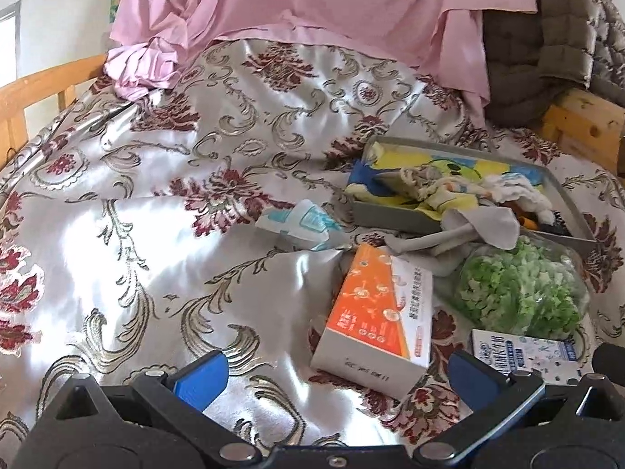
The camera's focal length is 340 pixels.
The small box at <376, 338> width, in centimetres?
7.6

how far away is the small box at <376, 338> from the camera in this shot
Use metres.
0.230

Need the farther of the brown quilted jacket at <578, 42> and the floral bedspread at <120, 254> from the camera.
brown quilted jacket

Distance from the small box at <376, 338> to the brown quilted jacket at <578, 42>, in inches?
32.2

